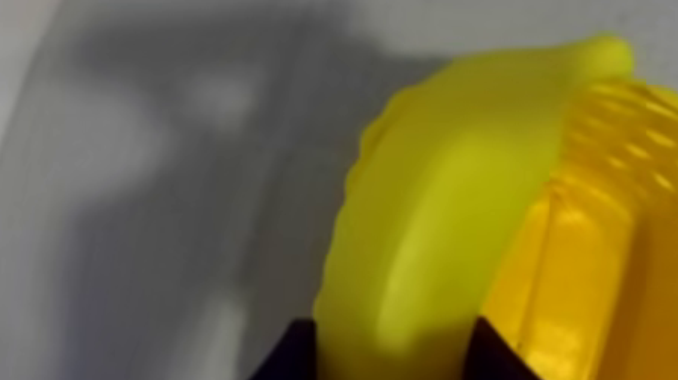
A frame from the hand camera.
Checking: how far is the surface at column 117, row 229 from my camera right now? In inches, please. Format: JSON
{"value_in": 12.9}
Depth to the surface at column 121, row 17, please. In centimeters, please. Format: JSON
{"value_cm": 34.6}
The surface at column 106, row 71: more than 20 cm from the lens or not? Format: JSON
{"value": true}
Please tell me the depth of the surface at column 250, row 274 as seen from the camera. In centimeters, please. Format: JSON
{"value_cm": 31.7}
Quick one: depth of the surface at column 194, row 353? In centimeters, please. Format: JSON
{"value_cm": 31.5}
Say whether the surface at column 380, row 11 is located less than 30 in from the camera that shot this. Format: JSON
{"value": true}
